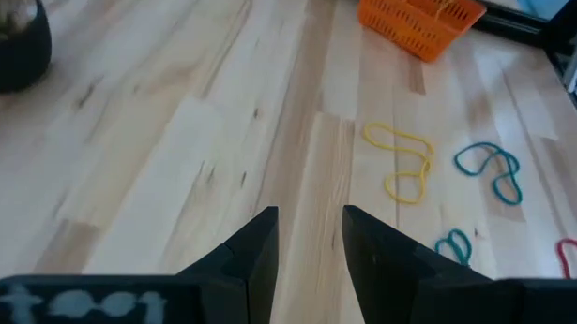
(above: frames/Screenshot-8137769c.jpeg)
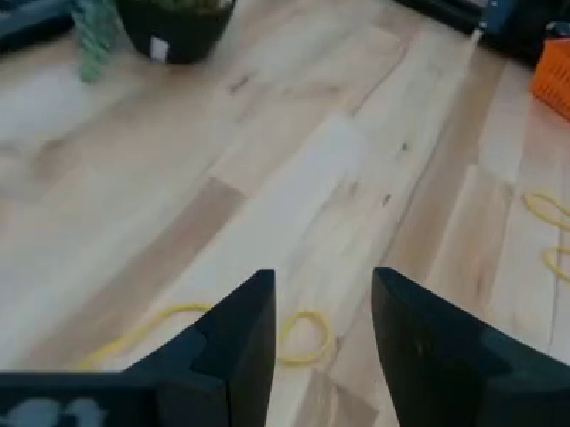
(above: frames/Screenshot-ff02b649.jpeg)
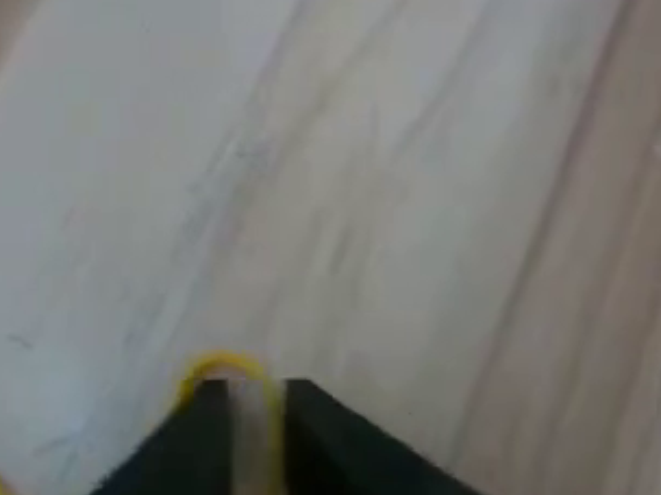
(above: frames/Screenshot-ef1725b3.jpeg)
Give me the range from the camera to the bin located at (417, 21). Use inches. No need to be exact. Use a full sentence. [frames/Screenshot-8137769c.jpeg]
The bin located at (417, 21) appears at a camera distance of 16 inches.

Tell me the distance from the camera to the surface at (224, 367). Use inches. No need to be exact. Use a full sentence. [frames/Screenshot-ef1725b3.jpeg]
The z-distance from the camera to the surface at (224, 367) is 4 inches.

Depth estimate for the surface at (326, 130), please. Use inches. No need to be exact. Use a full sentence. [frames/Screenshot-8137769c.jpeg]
The surface at (326, 130) appears at a camera distance of 12 inches.

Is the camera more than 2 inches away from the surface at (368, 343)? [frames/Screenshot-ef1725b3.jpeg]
Yes

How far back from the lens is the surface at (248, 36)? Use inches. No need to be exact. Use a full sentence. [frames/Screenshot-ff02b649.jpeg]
Along the camera's viewing axis, the surface at (248, 36) is 19 inches out.

